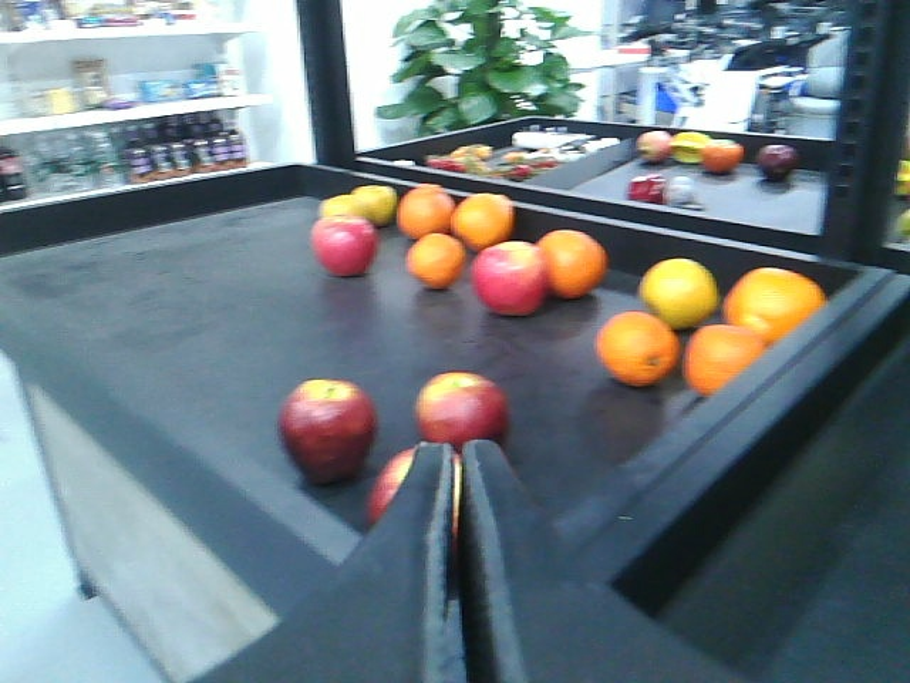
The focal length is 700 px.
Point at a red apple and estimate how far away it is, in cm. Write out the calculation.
Pixel: (327, 420)
Edge pixels: (327, 379), (327, 483)
Apparent size = 483 − 379 = 104 px
Real size ≈ 8.3 cm
Depth = focal length × real size / apparent size = 700 × 8.3 / 104 = 55.9 cm
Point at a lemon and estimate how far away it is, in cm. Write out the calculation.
Pixel: (677, 288)
Edge pixels: (654, 264), (706, 316)
Apparent size = √((706 − 654)² + (316 − 264)²) = 74 px
Real size ≈ 8.5 cm
Depth = focal length × real size / apparent size = 700 × 8.5 / 74 = 80.4 cm
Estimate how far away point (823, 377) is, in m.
0.596
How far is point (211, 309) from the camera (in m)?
0.949
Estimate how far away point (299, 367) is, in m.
0.783
